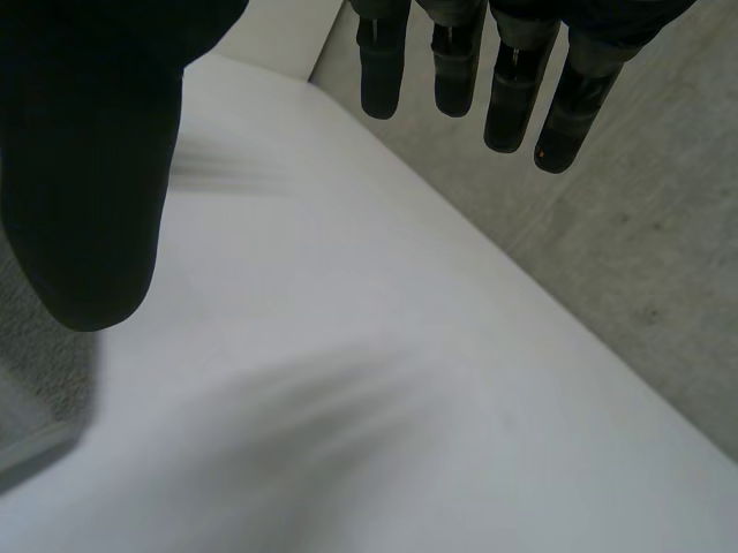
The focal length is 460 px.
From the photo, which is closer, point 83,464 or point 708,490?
point 83,464

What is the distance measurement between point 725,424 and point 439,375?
446mm

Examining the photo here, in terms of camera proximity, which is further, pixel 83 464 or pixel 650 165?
pixel 650 165

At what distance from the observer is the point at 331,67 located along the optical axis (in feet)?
3.080

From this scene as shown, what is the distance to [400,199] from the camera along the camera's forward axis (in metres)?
0.680

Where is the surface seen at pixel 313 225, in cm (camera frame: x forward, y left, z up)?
(48.2, 5.5, 5.0)

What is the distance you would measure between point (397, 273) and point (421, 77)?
0.477 metres

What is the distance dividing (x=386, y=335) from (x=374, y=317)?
2.1 cm

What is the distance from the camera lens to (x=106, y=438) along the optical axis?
222 millimetres

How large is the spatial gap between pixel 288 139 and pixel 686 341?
23.57 inches

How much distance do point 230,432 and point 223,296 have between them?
0.363 ft

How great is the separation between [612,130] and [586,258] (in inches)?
7.14

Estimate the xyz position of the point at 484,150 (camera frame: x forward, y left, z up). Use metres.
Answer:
(0.747, -0.198, 0.202)

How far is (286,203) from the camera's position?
489mm

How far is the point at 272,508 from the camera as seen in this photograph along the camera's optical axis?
0.775ft

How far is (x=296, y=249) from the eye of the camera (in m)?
0.431

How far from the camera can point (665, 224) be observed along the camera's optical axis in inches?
23.41

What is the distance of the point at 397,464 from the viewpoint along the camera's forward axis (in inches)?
11.75

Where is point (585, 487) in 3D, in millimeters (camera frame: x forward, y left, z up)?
(377, -184, -180)

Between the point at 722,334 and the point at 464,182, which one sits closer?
the point at 722,334

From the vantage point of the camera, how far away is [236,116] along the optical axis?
0.607 m

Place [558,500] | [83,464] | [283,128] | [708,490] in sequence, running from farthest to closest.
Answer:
1. [283,128]
2. [708,490]
3. [558,500]
4. [83,464]

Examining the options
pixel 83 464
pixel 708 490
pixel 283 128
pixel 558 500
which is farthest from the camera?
pixel 283 128
